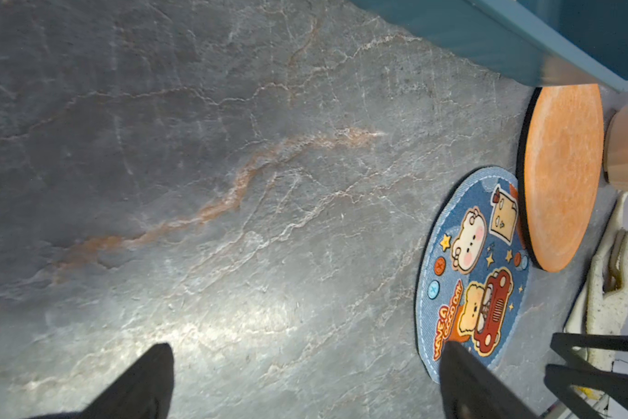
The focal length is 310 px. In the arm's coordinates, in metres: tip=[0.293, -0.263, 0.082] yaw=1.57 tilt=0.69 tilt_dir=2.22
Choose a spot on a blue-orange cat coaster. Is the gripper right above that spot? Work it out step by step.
Blue-orange cat coaster: pixel (476, 263)
Spot straight below the gripper: (224, 289)
Gap right in the picture ≈ 0.216 m
Gap up in the picture ≈ -0.024 m, after correcting for the viewing angle (in raw pixels, the point is above the landing spot)
Picture right, in the arm's axes = (cos(yaw), sin(yaw)) = (cos(1.57), sin(1.57)) = (0.001, 1.000)
Picture up, in the arm's axes = (-sin(yaw), cos(yaw)) = (-1.000, 0.001)
Move = gap right * picture right + gap up * picture up = 0.216 * (0.001, 1.000) + (-0.024) * (-1.000, 0.001) = (0.024, 0.216) m
New position = tip + move = (0.293, -0.263) + (0.024, 0.216) = (0.317, -0.047) m
Length of the move = sqrt(0.024^2 + 0.216^2) = 0.217 m
Lined up (within 0.02 m)? 0.217 >= 0.02, so no
